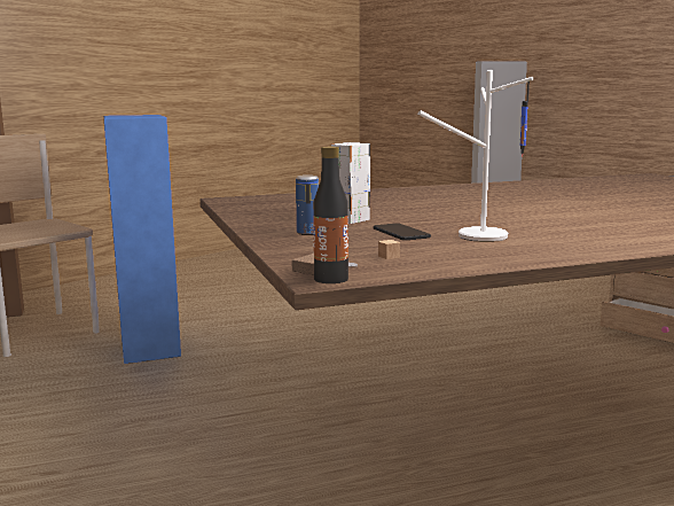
- For this photo, is the phone at pixel (x=401, y=232) or the bottle at pixel (x=330, y=223) closer to the camera?
- The bottle.
- For this photo, is the box at pixel (x=355, y=179) or pixel (x=315, y=259) closer to the camera?
- Pixel (x=315, y=259).
- For this photo, is pixel (x=486, y=349) or pixel (x=537, y=471) closer to the camera?
- Pixel (x=537, y=471).
- For this photo, is pixel (x=265, y=258) or pixel (x=126, y=359) closer to the camera?
- Pixel (x=265, y=258).
- For this photo, is pixel (x=305, y=236) or pixel (x=594, y=374) closer to the camera?
- Pixel (x=305, y=236).
- What's the straight distance from the box at pixel (x=355, y=179) over to the phone at pixel (x=401, y=232)? Round it.
- 0.2 m.
